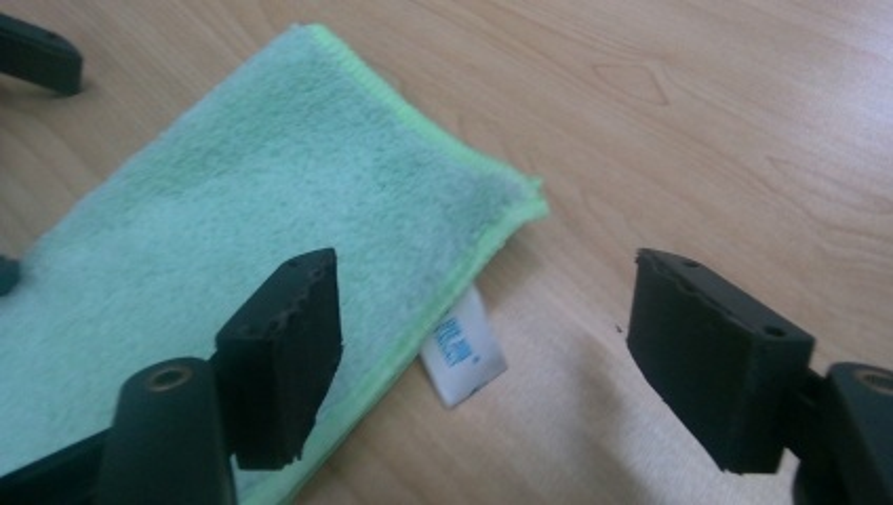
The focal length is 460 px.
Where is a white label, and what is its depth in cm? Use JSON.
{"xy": [464, 358], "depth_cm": 12.9}
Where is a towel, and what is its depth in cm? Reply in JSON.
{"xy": [302, 165], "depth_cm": 15.2}
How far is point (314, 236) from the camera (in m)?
0.144
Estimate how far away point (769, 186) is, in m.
0.146
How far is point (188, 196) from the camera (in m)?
0.154
